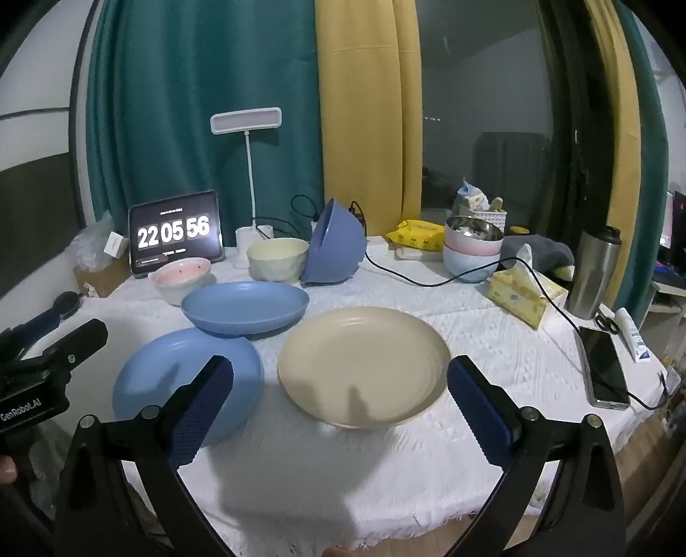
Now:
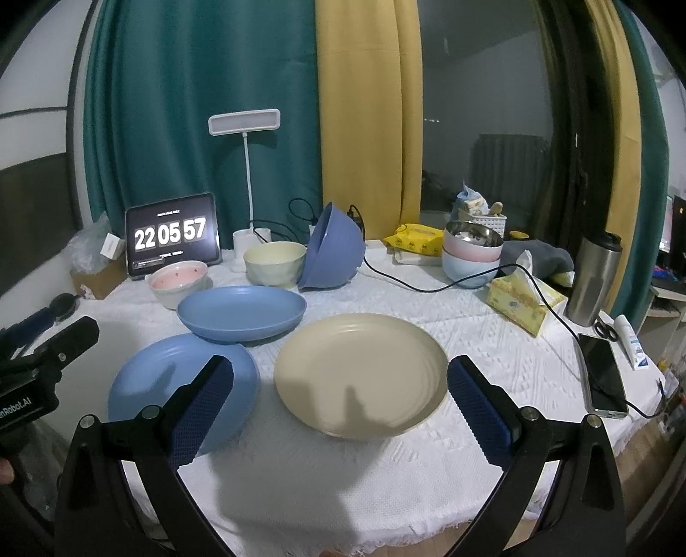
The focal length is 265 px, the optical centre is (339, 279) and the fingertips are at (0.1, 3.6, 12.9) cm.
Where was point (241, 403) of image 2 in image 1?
[245, 396]
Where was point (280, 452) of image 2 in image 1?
[285, 443]
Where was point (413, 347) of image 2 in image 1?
[415, 339]
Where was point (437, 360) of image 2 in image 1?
[440, 352]
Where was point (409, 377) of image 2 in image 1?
[412, 368]
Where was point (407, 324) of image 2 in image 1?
[410, 318]
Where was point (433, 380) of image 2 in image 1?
[436, 371]
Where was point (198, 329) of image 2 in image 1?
[202, 323]
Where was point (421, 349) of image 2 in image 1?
[424, 341]
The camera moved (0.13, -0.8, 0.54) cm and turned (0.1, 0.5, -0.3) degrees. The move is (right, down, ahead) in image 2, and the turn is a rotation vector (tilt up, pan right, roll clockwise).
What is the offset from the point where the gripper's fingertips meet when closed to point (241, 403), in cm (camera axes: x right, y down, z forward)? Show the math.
In image 1: (245, 396)
Lens distortion: too large to triangulate
Depth ≈ 23.7 cm
Right of the camera ≈ -10.1 cm
Down from the camera ≈ 12.7 cm
From the fingertips = (right, down, depth) - fingertips = (-10.1, 12.7, 23.7) - (0.1, 3.6, 12.9) = (-10.2, 9.1, 10.8) cm
Between the fingers? no
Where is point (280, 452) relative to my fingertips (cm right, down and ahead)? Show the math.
In image 1: (285, 443)
Lens distortion: too large to triangulate
Depth ≈ 20.2 cm
Right of the camera ≈ -5.5 cm
Down from the camera ≈ 16.0 cm
From the fingertips = (right, down, depth) - fingertips = (-5.5, 16.0, 20.2) - (0.1, 3.6, 12.9) = (-5.6, 12.4, 7.3) cm
Between the fingers? no
